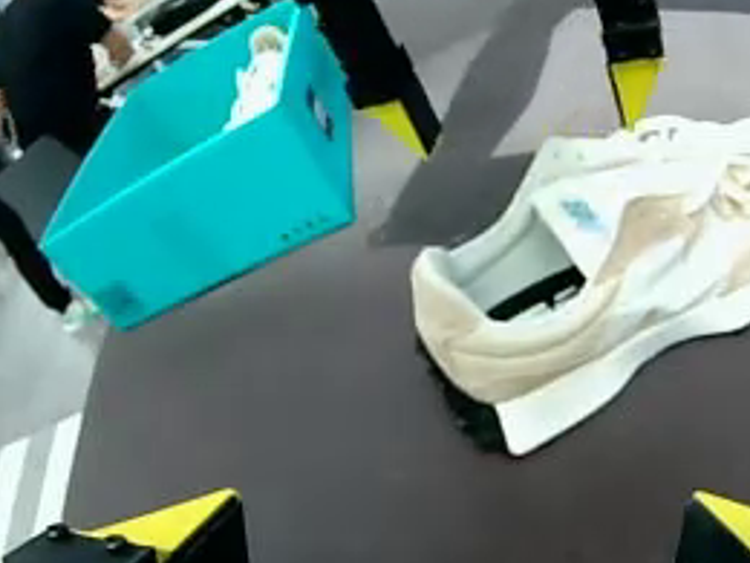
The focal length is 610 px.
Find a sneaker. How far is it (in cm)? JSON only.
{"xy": [633, 258], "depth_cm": 29.7}
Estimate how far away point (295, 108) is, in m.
0.512
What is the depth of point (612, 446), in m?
0.323
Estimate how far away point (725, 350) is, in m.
0.335
